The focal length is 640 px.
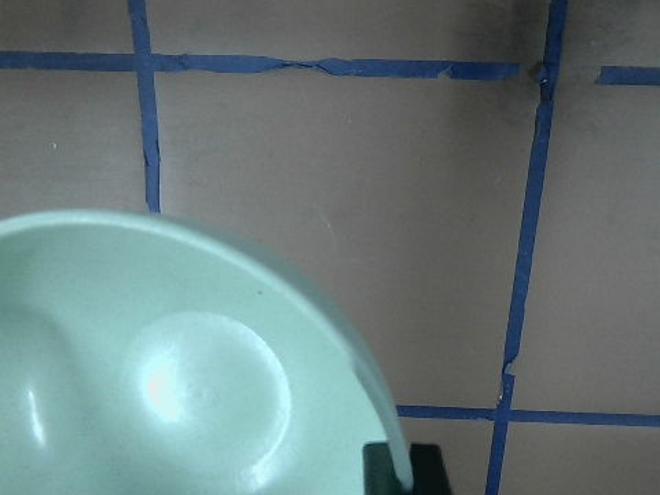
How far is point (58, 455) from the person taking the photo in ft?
0.62

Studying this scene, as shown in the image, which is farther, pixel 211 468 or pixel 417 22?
pixel 417 22

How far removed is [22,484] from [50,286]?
0.193ft

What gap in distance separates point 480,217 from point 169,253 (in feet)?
0.87

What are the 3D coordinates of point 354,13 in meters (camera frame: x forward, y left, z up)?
(0.356, -0.014, 0.131)

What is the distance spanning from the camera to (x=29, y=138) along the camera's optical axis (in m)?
0.40

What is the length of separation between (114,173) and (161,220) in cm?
28.1

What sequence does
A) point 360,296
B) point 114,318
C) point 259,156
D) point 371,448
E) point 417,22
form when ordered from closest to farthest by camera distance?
point 371,448 → point 114,318 → point 417,22 → point 259,156 → point 360,296

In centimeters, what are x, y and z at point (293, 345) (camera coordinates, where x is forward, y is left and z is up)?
(17.9, 1.0, -2.8)

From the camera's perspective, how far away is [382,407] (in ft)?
0.44

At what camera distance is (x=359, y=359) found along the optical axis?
0.13 meters

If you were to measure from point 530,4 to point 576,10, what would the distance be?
26 mm

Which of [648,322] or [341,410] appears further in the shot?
[648,322]

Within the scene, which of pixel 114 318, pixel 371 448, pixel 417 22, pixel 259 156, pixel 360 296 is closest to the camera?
pixel 371 448

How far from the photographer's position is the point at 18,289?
167 millimetres

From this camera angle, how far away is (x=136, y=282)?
0.18 metres

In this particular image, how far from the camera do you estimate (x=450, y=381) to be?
1.445ft

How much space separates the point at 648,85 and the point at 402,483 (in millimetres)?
311

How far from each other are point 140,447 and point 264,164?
0.22 m

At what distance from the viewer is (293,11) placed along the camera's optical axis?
358mm

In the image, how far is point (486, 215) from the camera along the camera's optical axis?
0.39 m

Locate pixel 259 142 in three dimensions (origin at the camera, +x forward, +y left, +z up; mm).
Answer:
(388, 43, 64)

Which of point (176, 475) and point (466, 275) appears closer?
point (176, 475)
